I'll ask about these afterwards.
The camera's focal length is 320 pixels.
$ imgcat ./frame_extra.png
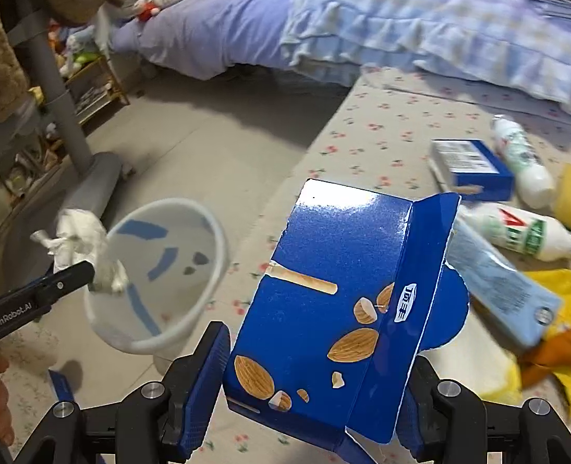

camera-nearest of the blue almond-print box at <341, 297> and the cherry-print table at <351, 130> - the blue almond-print box
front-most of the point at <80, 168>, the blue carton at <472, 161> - the blue carton at <472, 161>
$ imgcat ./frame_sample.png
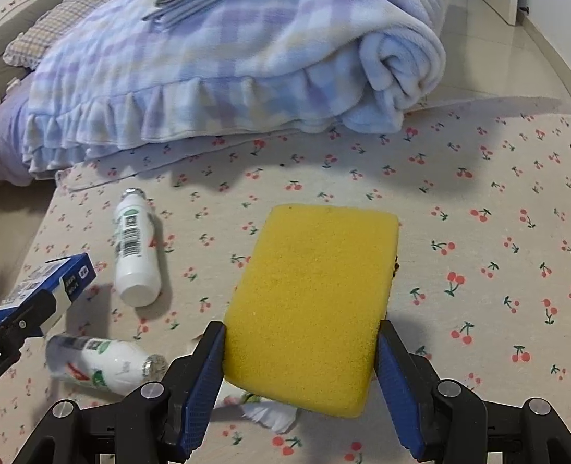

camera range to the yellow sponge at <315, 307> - 11.5 centimetres
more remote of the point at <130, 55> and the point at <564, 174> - the point at <130, 55>
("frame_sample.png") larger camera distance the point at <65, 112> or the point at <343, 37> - the point at <65, 112>
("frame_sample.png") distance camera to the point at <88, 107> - 31.6 centimetres
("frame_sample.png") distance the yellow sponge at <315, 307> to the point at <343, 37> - 17.1 centimetres
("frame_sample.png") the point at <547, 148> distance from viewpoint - 23.5 centimetres
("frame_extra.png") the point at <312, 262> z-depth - 10.7 centimetres
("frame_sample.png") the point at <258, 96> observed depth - 25.2 centimetres
